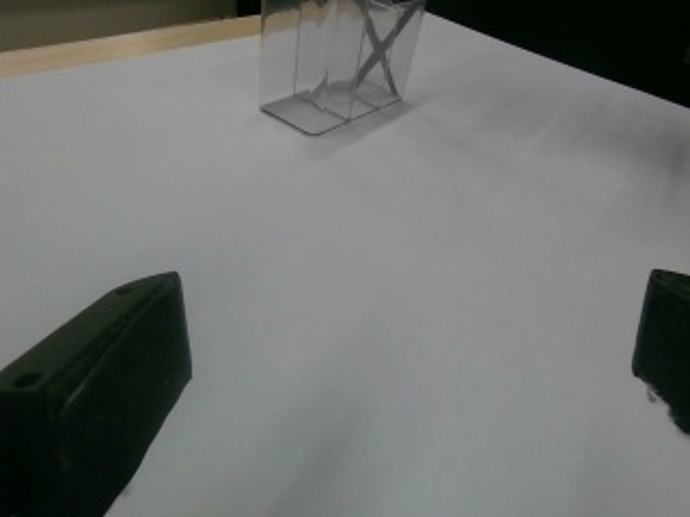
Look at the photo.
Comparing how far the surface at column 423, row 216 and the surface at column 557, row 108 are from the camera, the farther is the surface at column 557, row 108.
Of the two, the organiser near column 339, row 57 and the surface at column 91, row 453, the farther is the organiser near column 339, row 57.
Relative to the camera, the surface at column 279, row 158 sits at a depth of 32 centimeters.
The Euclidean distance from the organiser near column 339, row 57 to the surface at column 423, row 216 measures 13 centimeters.
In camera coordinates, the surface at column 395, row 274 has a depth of 25 centimeters.
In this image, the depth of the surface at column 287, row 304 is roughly 22 centimeters.
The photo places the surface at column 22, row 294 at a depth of 21 centimeters.
